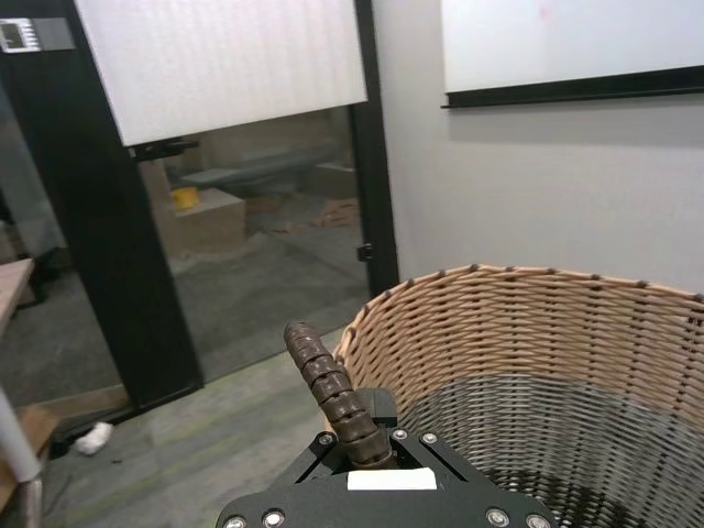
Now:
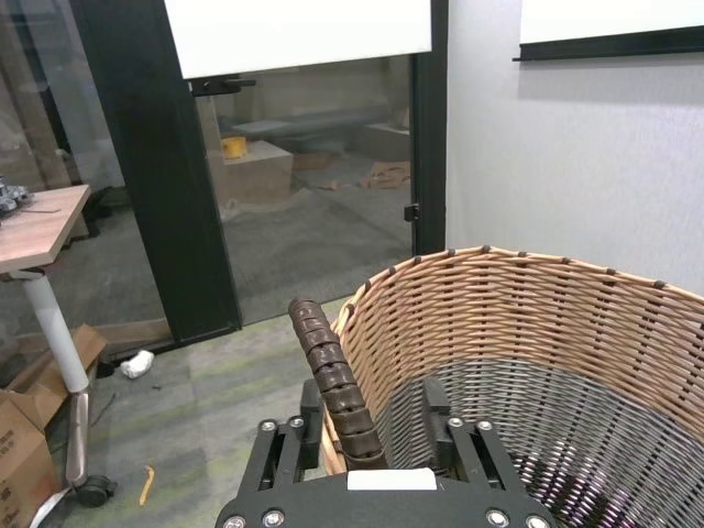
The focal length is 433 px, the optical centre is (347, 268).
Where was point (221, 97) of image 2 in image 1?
[166, 157]
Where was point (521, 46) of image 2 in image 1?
[448, 95]
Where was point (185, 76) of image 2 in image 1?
[126, 143]
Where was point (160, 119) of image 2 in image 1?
[103, 185]
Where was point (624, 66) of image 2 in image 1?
[540, 110]
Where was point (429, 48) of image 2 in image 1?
[364, 99]
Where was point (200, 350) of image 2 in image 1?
[162, 414]
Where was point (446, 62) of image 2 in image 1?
[381, 109]
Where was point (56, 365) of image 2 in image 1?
[2, 454]
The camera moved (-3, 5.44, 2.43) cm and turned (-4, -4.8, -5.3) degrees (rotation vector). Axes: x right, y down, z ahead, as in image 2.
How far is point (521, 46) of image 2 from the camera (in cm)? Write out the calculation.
Match in image 1: (448, 95)
Lens distortion: small
With the camera's turn undone = (448, 95) rotated by (4, 4.8, 5.3) degrees = (509, 66)
Parallax in y = 66 - 46 = 20 px
Pixels from centre = 66 - 268 = -202 px
Depth = (focal length * move down - pixels from centre * move ahead) / parallax = (433 * 5.44 - (-202) * 2.43) / 20 = (2355.52 - (-490.86)) / 20 = 2846.38 / 20 = 142.3 cm
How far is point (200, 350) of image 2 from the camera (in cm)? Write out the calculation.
Match in image 1: (162, 414)
Lens distortion: small
With the camera's turn undone = (162, 414) rotated by (4, 4.8, 5.3) degrees = (196, 362)
Parallax in y = 362 - 350 = 12 px
Pixels from centre = 362 - 268 = 94 px
Depth = (focal length * move down - pixels from centre * move ahead) / parallax = (433 * 5.44 - 94 * 2.43) / 12 = (2355.52 - 228.42) / 12 = 2127.1 / 12 = 177.3 cm
